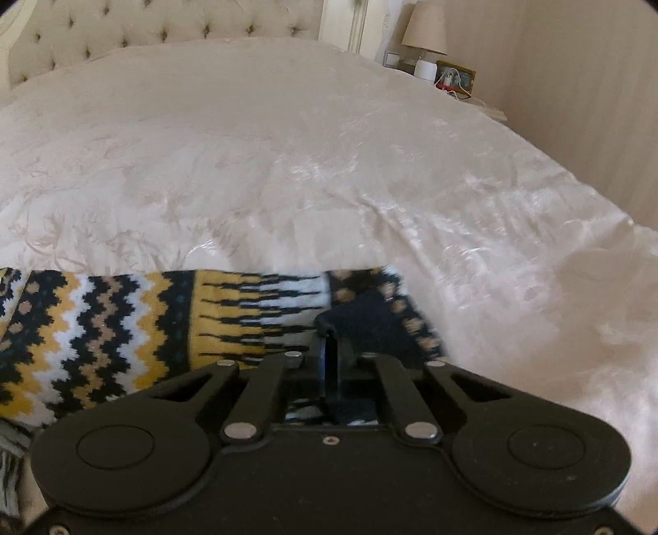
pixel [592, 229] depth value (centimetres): 25
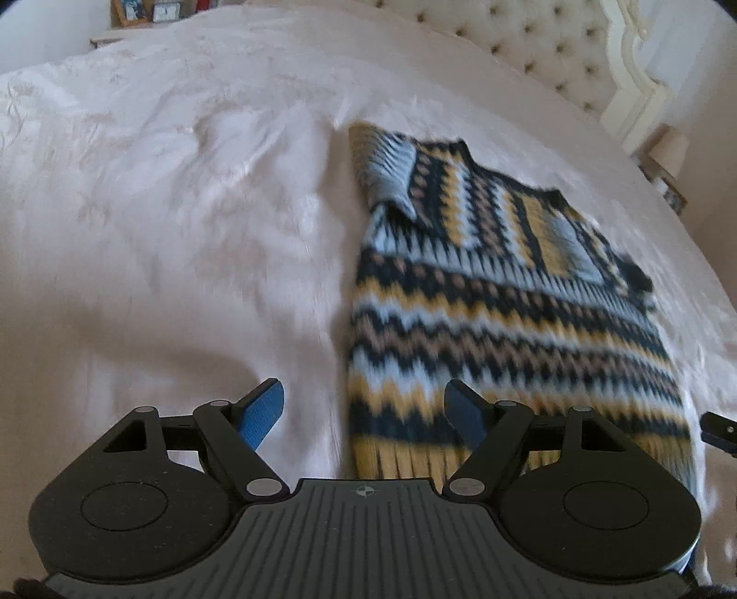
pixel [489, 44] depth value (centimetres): 92
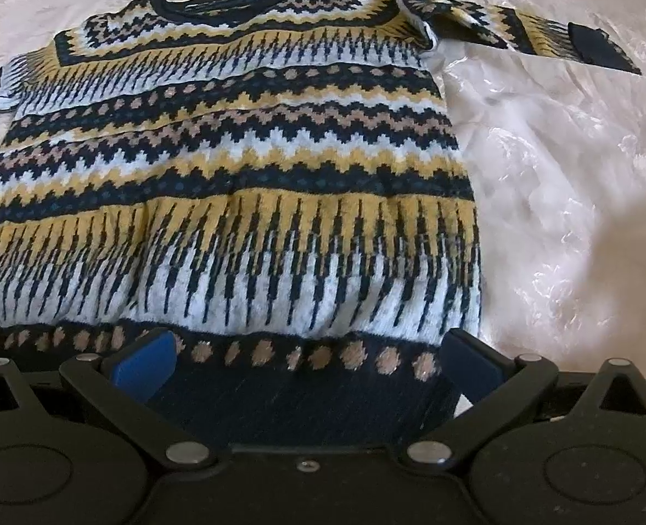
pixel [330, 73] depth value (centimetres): 29
